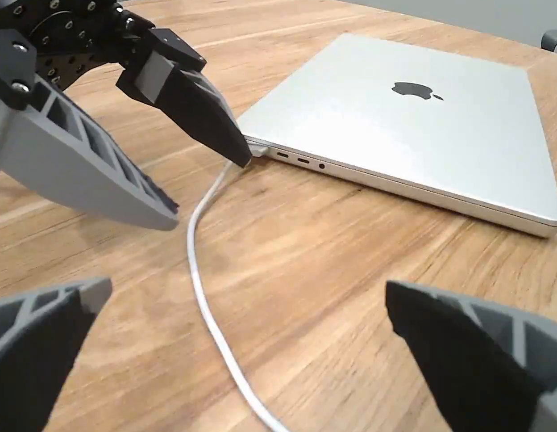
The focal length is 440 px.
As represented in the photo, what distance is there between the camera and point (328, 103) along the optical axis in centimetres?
34.6

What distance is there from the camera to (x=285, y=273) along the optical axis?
219 mm

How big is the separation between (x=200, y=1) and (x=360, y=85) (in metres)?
0.474

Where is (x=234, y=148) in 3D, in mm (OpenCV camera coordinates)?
(-23, -35, 223)

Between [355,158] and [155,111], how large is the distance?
0.175 metres

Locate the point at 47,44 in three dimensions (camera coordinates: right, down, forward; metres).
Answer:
(-0.103, -0.076, 0.175)

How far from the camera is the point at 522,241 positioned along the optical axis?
0.832 feet

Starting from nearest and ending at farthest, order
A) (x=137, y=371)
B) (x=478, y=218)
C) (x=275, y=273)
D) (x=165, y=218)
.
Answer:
(x=165, y=218) < (x=137, y=371) < (x=275, y=273) < (x=478, y=218)

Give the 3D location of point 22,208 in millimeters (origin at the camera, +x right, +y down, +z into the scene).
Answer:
(-149, -3, 239)

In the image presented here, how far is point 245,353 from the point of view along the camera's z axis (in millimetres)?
182

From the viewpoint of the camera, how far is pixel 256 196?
268mm

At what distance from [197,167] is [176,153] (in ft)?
0.082

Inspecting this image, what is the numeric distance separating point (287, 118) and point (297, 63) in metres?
0.182

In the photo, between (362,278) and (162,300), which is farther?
(362,278)

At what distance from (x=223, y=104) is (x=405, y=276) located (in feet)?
0.427

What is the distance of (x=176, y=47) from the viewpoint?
22.4cm

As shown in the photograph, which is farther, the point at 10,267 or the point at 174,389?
the point at 10,267

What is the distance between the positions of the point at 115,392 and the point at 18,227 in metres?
0.121

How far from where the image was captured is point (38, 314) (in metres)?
0.080

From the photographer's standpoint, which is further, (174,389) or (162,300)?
(162,300)

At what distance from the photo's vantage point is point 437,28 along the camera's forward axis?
0.665 m

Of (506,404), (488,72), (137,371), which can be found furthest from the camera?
(488,72)

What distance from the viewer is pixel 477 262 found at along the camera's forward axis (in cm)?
23.7
